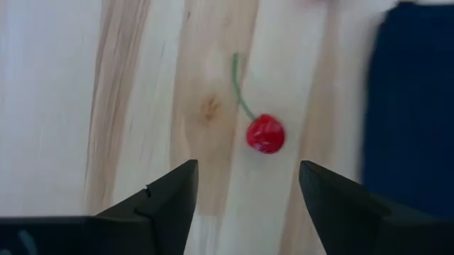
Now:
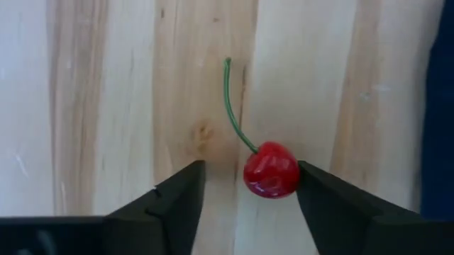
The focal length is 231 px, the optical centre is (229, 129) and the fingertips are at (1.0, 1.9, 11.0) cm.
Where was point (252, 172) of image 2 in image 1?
[252, 134]
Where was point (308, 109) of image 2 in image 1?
[288, 94]
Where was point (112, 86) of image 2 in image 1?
[145, 66]
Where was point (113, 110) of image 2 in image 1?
[144, 84]
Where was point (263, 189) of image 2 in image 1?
[259, 147]
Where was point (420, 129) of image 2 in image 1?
[363, 119]
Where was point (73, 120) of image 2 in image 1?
[111, 90]
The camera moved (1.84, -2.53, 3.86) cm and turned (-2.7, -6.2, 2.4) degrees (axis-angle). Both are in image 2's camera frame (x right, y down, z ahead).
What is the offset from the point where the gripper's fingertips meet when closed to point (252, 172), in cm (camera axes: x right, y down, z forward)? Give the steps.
In image 1: (252, 134)
Lens distortion: small
With the camera's turn undone = (252, 134) rotated by (2.7, 6.2, -2.4) degrees = (278, 122)
Parallax in y = 122 − 172 = -50 px
Pixels from centre = 122 − 129 = -7 px
Depth = (focal length × move down − pixels from centre × move ahead) / parallax = (231 × (-2.53) − (-7) × 3.86) / (-50) = (-584.43 − (-27.02)) / (-50) = -557.41 / (-50) = 11.1 cm
Right of the camera = (x − centre x) × depth / focal length = (252 − 229) × 11.1 / 231 = 1.1 cm
Down from the camera = (y − centre y) × depth / focal length = (172 − 129) × 11.1 / 231 = 2.1 cm
Offset = (right, down, depth) − fingertips = (1.1, 2.1, 11.1) − (1.0, 1.9, 11.0) = (0.1, 0.2, 0.1) cm
Would closing now pinch that exact spot? yes
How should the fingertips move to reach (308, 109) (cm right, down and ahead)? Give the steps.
In image 1: (288, 94)
Lens distortion: small
With the camera's turn undone = (288, 94) rotated by (2.7, 6.2, -2.4) degrees = (314, 78)
Parallax in y = 78 − 109 = -31 px
Pixels from centre = 78 − 129 = -51 px
Depth = (focal length × move down − pixels from centre × move ahead) / parallax = (231 × (-2.53) − (-51) × 3.86) / (-31) = (-584.43 − (-196.86)) / (-31) = -387.57 / (-31) = 12.5 cm
Right of the camera = (x − centre x) × depth / focal length = (308 − 229) × 12.5 / 231 = 4.3 cm
Down from the camera = (y − centre y) × depth / focal length = (109 − 129) × 12.5 / 231 = -1.1 cm
Offset = (right, down, depth) − fingertips = (4.3, -1.1, 12.5) − (1.0, 1.9, 11.0) = (3.3, -3.0, 1.5) cm
Would closing now pinch that exact spot? no
